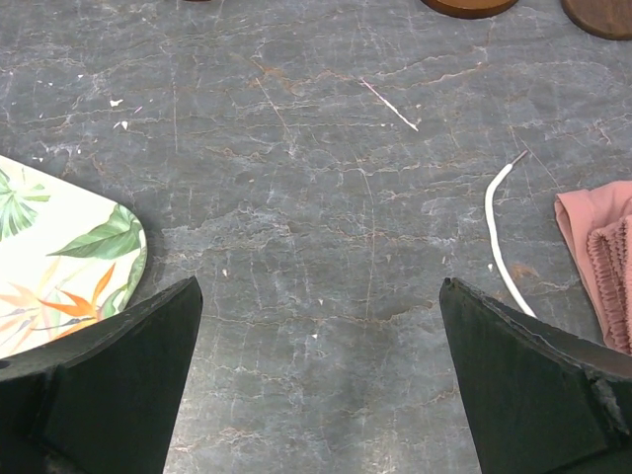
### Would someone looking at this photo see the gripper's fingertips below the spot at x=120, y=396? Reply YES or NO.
NO

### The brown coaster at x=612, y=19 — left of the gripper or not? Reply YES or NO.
NO

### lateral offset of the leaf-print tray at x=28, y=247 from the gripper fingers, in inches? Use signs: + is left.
+8.6

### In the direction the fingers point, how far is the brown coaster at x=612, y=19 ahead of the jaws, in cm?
29.6

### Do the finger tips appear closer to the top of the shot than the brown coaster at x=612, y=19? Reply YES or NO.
NO

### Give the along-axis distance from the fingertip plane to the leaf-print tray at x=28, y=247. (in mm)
113

